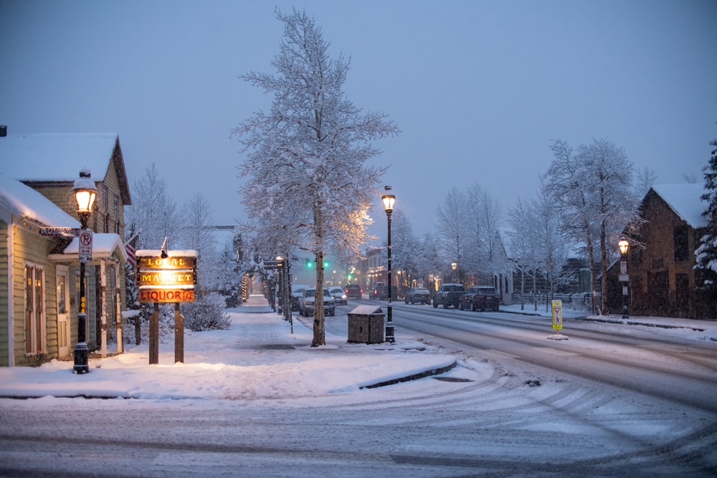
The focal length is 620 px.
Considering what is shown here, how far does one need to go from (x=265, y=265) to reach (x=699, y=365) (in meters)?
20.7

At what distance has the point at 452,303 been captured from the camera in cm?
4950

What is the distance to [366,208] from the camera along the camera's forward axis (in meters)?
18.7

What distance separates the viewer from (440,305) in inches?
2184

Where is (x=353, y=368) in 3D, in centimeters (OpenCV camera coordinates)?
(-11, 268, 1275)

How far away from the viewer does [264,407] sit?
9.45 metres

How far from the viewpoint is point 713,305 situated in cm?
2902

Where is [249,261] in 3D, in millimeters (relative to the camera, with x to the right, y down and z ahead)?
(-11063, 2249, 62531)

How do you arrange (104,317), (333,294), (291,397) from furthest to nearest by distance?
(333,294) → (104,317) → (291,397)

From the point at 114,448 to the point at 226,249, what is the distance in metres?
54.0

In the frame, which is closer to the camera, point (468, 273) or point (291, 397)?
point (291, 397)

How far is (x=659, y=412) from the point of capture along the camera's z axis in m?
8.80

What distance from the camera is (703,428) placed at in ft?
25.6

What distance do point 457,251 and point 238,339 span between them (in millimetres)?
39781

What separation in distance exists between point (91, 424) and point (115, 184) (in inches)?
669

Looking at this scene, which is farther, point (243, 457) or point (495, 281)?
point (495, 281)

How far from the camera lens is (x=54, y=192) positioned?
19.2m

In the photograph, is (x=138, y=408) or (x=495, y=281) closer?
(x=138, y=408)

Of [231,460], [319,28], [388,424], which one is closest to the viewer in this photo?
[231,460]

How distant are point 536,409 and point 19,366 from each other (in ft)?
35.0

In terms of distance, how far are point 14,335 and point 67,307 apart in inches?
173

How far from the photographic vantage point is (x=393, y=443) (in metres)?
7.20

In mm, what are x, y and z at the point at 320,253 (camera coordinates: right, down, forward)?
(-1156, 432, 18625)
